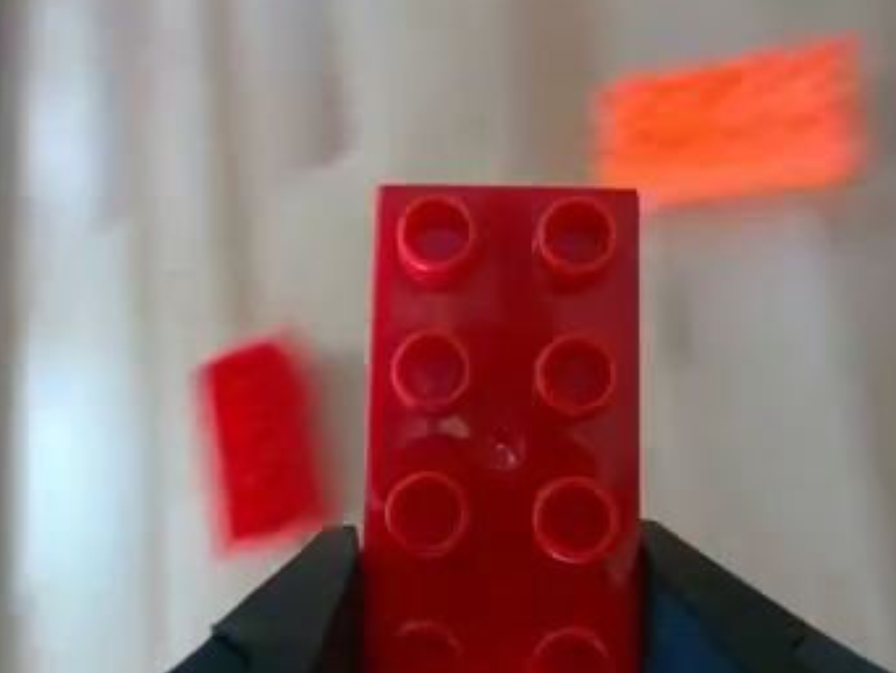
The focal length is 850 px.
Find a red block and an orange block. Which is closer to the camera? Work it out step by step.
Red block: pixel (501, 443), depth ≈ 9.6 cm
Orange block: pixel (729, 129), depth ≈ 22.3 cm
Depths: 9.6 < 22.3
Answer: red block
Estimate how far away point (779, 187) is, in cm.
23.5
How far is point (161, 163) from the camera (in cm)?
33.5
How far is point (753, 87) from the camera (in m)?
0.222
